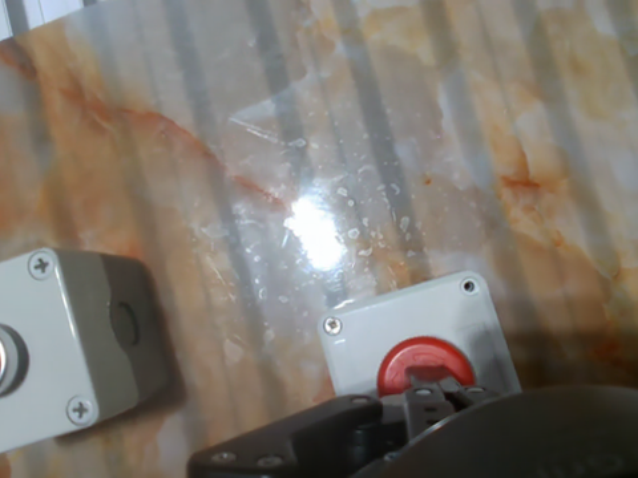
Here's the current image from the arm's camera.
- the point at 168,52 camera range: 13 inches
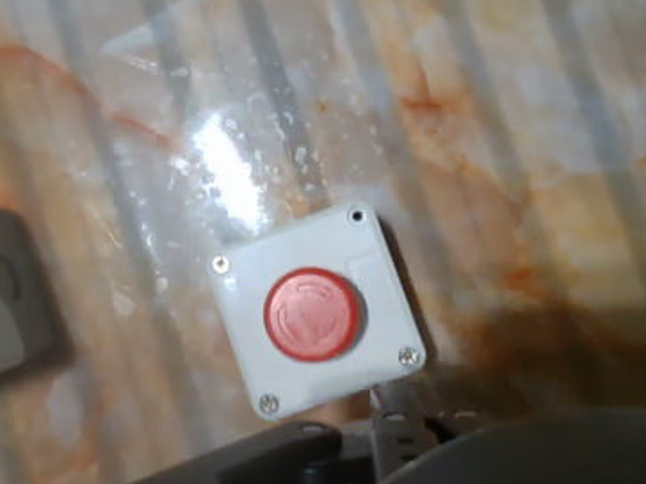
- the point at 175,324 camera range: 15 inches
